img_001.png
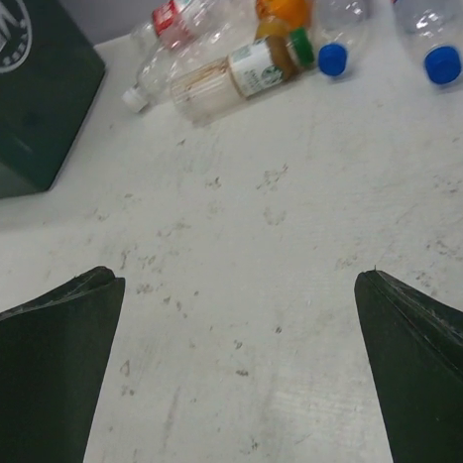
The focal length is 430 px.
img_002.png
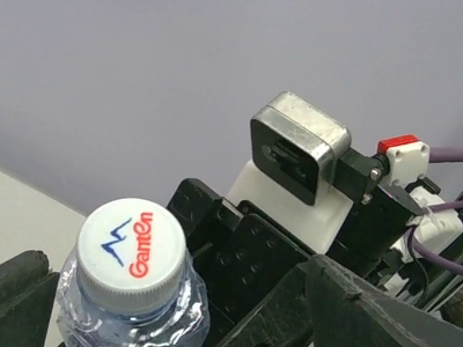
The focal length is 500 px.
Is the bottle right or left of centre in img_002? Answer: left
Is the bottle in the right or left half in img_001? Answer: right
